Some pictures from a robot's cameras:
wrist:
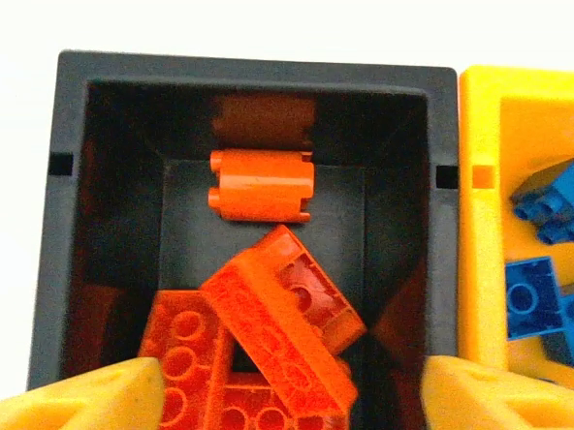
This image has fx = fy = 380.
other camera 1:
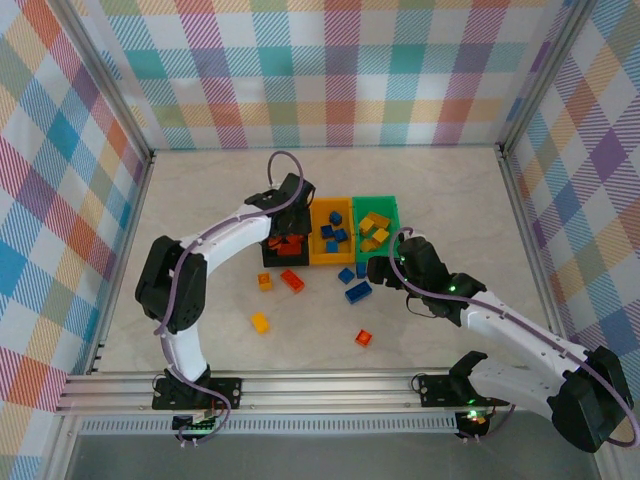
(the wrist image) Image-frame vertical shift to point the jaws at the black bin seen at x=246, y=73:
Up.
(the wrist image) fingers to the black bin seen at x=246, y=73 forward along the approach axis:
55 mm.
